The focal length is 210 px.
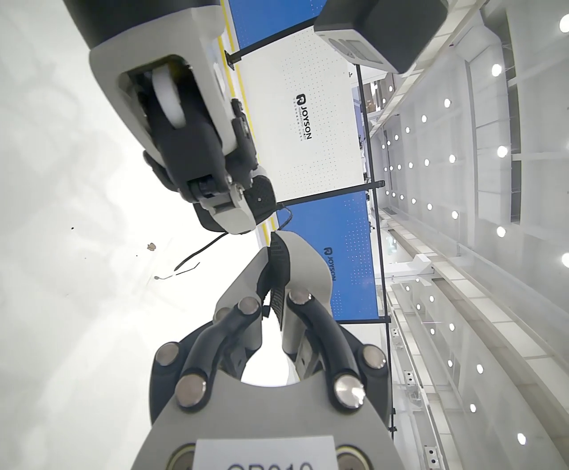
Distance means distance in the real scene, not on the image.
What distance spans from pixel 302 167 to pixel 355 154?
0.389 metres

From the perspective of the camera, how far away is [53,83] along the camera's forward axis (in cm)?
20.3

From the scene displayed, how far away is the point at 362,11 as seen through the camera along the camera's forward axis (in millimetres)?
79

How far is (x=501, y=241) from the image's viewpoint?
3529mm

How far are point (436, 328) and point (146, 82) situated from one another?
6439mm

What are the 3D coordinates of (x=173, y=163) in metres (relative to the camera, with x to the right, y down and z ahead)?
(-0.043, -0.026, 0.089)

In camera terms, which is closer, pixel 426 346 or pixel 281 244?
pixel 281 244

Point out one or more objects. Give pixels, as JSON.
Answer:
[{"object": "strap", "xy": [290, 220]}]

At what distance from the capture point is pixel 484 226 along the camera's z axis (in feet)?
12.714

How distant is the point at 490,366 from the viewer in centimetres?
342.7

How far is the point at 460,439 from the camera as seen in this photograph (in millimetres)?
3800

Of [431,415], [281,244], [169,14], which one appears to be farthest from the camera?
[431,415]

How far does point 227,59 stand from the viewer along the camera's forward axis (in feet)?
4.986

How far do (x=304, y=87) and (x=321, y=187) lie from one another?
698mm

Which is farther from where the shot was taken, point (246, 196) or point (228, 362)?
point (246, 196)

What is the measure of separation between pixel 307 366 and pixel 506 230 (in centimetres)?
505.5

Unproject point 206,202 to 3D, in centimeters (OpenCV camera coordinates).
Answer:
(-3.7, -1.3, 11.4)

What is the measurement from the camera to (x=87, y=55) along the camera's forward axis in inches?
9.32
